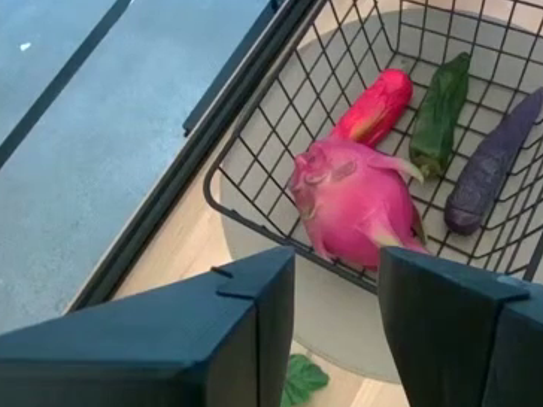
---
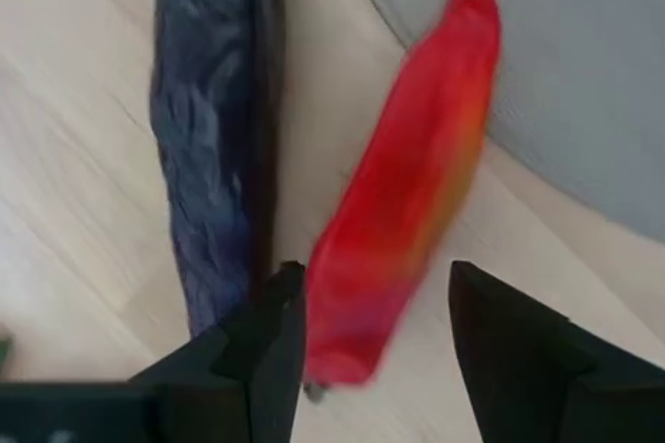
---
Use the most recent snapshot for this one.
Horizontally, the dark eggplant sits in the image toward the left.
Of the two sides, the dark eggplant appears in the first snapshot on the right.
